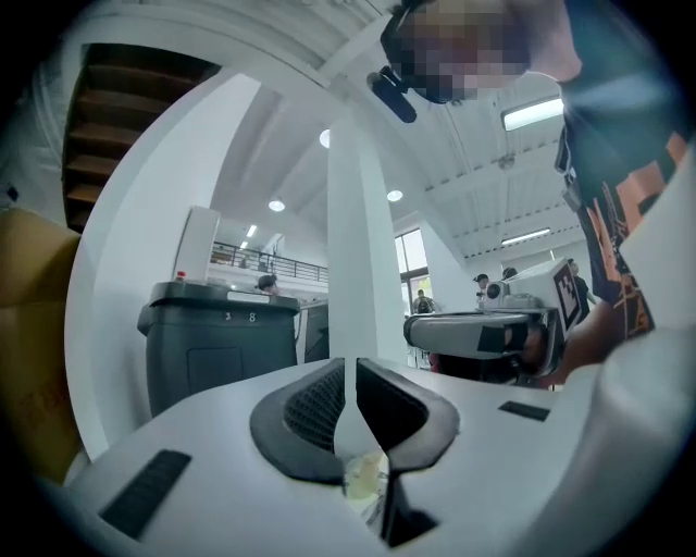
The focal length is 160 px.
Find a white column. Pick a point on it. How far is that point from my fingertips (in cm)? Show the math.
Where the fingertips would meet: at (361, 352), depth ≈ 11.0 cm
White column: at (358, 250), depth ≈ 64.6 cm
Forward = object depth - fingertip depth = 64.6 - 11.0 = 53.6 cm
Right of the fingertips ≈ 2.4 cm
Down from the fingertips ≈ -15.7 cm
Total distance = √(forward² + right² + down²) = √(53.6² + 2.4² + (-15.7)²) = 55.9 cm
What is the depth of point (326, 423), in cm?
7.7
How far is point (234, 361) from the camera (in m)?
0.41
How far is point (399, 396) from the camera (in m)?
0.07
